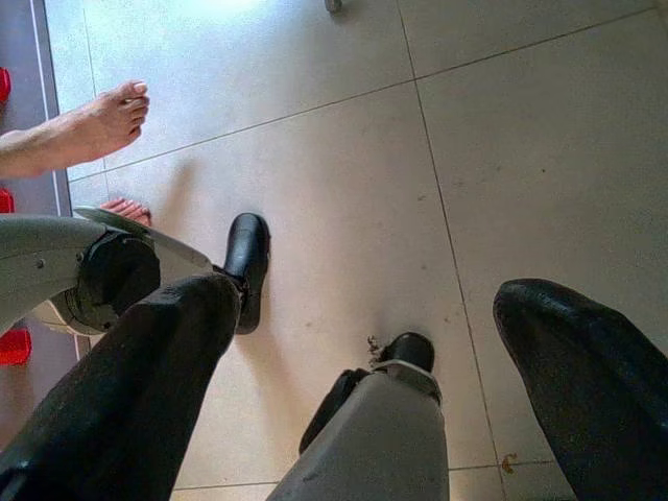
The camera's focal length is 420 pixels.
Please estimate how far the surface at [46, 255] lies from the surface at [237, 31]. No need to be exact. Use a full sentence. The direct distance between the surface at [46, 255] and the surface at [237, 31] works out to 57cm.
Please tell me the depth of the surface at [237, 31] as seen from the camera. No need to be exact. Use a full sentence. Looking through the camera, the surface at [237, 31] is about 71cm away.
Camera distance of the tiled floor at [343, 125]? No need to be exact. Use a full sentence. Seen from the camera, the tiled floor at [343, 125] lies at a depth of 65cm.
